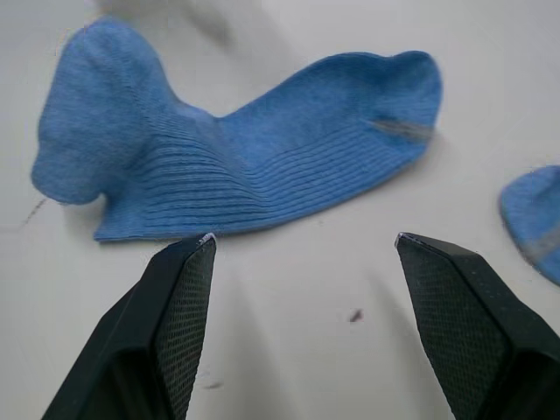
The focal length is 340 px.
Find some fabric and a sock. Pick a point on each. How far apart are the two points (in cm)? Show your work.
Fabric: pixel (179, 171), depth ≈ 14.7 cm
Sock: pixel (529, 200), depth ≈ 17.1 cm
Gap in the image plane ≈ 17.1 cm
Depth gap = 17.1 - 14.7 = 2.4 cm
Distance = √(gap in the image plane² + depth gap²) = √(17.1² + 2.4²) = 17.3 cm
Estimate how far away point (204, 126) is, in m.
0.168
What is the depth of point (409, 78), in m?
0.183
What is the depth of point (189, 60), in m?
0.219
